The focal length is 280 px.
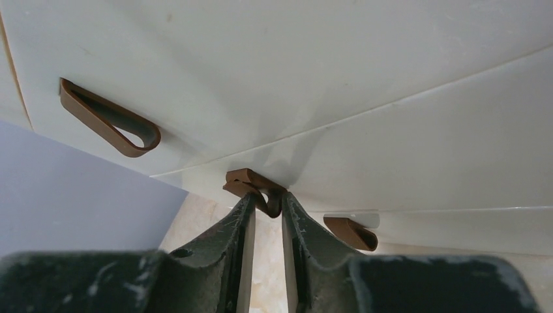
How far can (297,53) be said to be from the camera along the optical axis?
0.063 metres

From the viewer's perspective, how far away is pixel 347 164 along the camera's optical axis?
0.105 meters

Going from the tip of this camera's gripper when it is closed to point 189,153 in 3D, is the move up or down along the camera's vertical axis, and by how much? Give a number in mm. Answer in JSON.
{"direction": "up", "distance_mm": 23}

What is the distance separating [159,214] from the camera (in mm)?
627

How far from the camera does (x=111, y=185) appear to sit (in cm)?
56.5

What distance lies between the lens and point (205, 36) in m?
0.066

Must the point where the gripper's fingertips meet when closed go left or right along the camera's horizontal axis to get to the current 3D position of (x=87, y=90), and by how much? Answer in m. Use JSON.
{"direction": "left", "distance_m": 0.070}

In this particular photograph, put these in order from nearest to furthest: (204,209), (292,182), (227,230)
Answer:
1. (227,230)
2. (292,182)
3. (204,209)

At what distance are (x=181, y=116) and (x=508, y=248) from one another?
17.3 cm

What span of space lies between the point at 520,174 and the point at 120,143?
0.140 m

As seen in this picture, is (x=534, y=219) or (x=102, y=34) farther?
(x=534, y=219)

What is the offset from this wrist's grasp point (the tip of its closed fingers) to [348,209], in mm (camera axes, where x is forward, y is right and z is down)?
(8, 44, 8)

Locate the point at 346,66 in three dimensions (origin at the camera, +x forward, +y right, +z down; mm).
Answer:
(62, 15, -20)

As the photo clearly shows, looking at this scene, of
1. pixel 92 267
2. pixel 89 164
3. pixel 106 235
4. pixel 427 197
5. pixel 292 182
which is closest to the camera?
pixel 92 267

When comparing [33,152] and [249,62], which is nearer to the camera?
[249,62]

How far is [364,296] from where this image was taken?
0.031 metres

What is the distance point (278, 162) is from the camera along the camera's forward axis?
0.398ft

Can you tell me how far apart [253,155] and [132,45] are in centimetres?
6.3

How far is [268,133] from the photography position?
101mm

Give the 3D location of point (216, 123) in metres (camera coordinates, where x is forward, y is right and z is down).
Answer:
(0.105, -0.023, -0.013)

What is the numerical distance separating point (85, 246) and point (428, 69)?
2.291 ft

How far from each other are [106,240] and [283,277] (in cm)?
48.6

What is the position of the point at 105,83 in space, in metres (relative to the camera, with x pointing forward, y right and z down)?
(0.101, -0.062, -0.027)

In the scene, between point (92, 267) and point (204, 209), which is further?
point (204, 209)

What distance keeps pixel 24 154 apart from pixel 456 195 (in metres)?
0.635

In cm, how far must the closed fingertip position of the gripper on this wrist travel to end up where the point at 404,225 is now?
7.7

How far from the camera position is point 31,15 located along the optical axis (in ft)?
0.248
